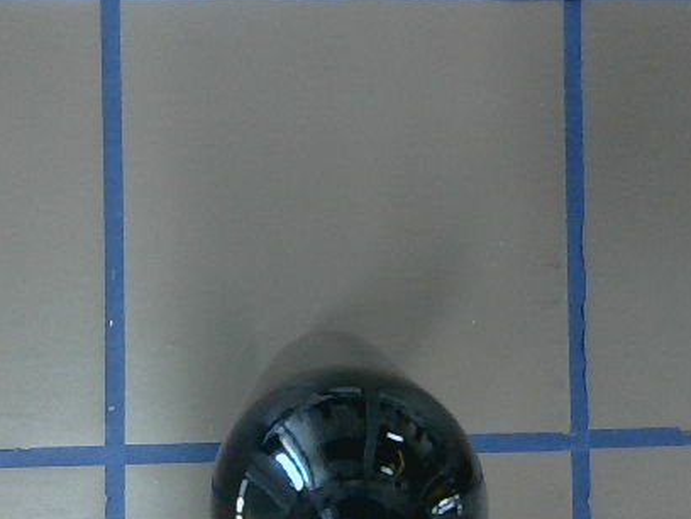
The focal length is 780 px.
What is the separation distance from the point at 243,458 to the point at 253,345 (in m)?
0.202

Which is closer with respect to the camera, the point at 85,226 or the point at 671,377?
the point at 85,226

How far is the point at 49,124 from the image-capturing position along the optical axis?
0.399 meters

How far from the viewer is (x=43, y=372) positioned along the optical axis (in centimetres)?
39.1

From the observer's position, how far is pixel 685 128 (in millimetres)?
433

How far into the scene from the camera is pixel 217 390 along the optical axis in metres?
0.400

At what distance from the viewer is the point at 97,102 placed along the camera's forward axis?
0.402 meters

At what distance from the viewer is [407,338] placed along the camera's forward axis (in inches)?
16.19

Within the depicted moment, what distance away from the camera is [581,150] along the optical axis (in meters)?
0.427

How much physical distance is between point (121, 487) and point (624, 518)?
26.3 centimetres

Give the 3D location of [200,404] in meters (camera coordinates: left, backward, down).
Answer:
(0.075, -0.399, 0.075)

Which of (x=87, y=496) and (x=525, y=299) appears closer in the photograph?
(x=87, y=496)

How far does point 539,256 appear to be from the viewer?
0.421 meters

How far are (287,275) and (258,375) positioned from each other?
0.177 ft

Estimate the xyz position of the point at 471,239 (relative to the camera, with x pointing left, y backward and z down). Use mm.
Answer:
(-66, -418, -10)

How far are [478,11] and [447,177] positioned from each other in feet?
0.298

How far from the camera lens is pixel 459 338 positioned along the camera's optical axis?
41.4 cm

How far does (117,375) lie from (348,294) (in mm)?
126

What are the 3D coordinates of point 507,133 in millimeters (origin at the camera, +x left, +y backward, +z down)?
(-86, -423, -67)

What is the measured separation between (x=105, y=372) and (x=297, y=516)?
0.247 m
